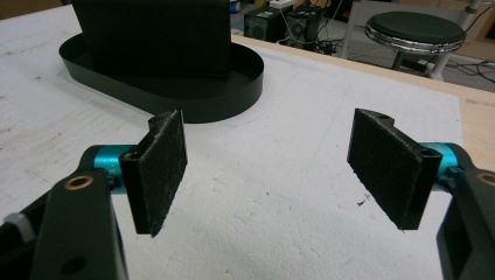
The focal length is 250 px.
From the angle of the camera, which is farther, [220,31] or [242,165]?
[220,31]

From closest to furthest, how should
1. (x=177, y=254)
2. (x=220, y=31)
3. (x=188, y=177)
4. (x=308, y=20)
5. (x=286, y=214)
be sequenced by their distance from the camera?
1. (x=177, y=254)
2. (x=286, y=214)
3. (x=188, y=177)
4. (x=220, y=31)
5. (x=308, y=20)

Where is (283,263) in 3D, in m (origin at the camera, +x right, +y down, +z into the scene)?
(0.023, 0.079, 0.160)

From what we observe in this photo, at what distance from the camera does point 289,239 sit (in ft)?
0.565

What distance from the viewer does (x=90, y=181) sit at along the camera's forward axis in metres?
0.072

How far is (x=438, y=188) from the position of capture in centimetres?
8.0

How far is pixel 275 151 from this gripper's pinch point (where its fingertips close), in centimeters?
12.7

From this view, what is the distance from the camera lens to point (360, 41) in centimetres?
209.4

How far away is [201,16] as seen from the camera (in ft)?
0.975

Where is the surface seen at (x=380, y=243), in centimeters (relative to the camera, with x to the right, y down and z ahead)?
(9.1, 7.0, 17.1)

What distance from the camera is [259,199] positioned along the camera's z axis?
19.7 cm

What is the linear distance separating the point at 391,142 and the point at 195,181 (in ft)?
0.519

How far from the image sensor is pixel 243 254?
16.4 centimetres

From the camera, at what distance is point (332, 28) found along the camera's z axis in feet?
7.485

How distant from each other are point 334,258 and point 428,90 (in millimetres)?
277

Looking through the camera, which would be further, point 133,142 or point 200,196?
point 133,142

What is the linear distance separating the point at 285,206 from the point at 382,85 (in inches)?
9.31

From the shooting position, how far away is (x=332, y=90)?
320mm

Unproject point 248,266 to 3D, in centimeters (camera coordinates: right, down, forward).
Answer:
(0.1, 8.0, 15.9)

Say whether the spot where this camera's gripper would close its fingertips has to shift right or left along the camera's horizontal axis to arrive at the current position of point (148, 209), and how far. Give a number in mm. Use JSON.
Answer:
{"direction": "left", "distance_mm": 39}

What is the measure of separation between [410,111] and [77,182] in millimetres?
321

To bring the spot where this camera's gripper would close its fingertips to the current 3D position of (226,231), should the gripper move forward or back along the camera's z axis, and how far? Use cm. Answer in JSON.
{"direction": "forward", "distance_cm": 6.4}

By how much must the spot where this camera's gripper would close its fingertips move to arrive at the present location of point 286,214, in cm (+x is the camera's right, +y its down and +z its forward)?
(2.0, 4.9, 7.4)

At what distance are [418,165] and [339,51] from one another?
2.041 m

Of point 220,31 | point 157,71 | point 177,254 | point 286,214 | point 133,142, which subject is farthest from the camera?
point 157,71

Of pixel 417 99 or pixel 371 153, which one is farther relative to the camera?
pixel 417 99

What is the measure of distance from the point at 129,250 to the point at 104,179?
0.382 feet
